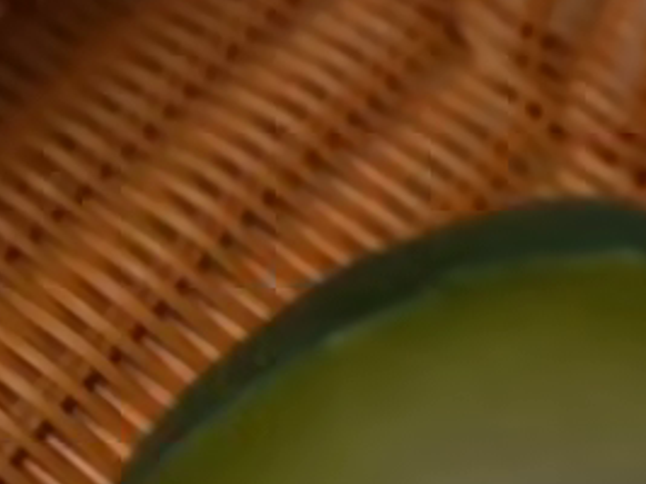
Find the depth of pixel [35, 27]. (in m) Looks like 0.306 meters.
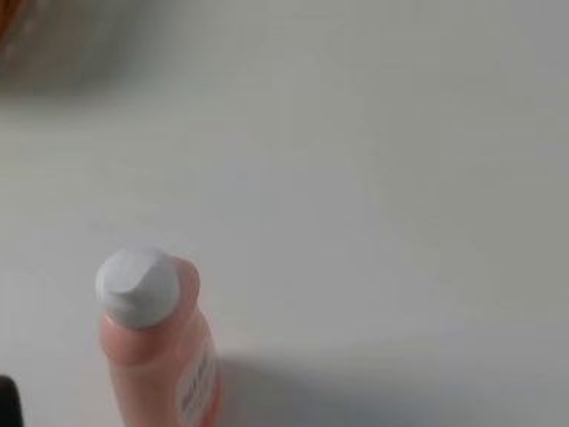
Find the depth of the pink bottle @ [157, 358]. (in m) Looks like 0.330 meters.
